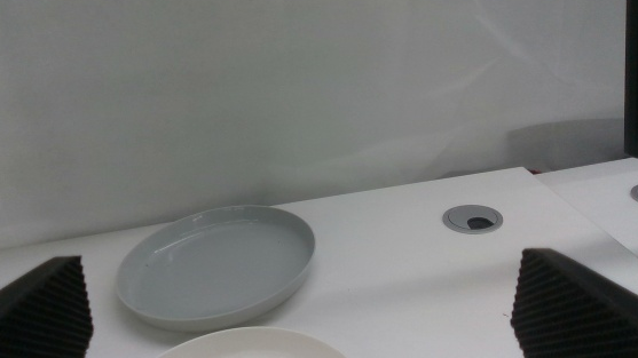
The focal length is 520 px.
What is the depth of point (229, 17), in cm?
55.5
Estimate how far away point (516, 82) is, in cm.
63.6
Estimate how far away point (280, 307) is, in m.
0.429
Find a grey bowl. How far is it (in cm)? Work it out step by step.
Pixel: (218, 263)
Edges: (117, 289), (314, 249)
Size in pixels = sqrt((314 - 117)^2 + (289 - 249)^2) = 201 px
Physical size: about 18.2 cm
Distance = focal length * physical size / size in pixels = 520 * 18.2 / 201 = 47.1 cm
